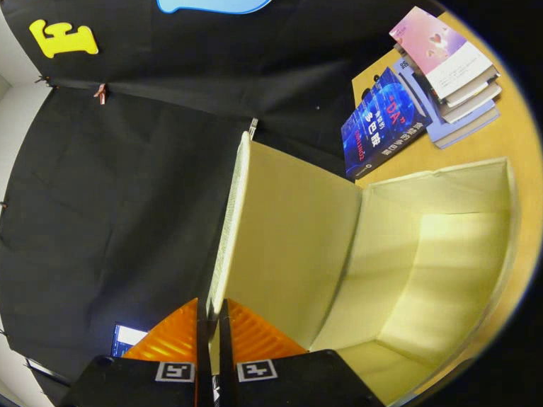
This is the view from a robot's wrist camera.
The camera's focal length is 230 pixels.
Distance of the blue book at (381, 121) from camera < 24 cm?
No
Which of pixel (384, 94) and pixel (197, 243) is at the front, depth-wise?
Pixel (384, 94).
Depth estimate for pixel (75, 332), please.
It's 70 cm away.
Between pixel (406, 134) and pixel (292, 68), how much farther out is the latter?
Close to 30 cm.
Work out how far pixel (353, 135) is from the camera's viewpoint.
I'd estimate 54 cm.
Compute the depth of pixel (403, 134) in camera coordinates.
36 cm, roughly.
